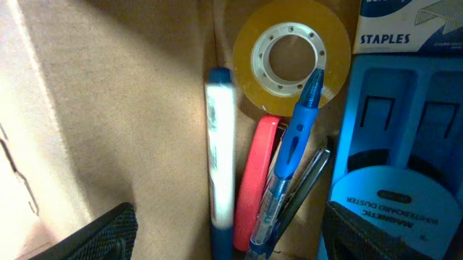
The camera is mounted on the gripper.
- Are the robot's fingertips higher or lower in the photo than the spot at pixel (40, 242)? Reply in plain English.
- The robot's fingertips are higher in the photo.
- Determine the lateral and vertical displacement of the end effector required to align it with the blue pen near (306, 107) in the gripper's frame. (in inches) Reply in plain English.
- 1.4 inches to the right and 1.4 inches up, then it's aligned.
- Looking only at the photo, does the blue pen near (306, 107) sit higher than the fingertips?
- Yes.
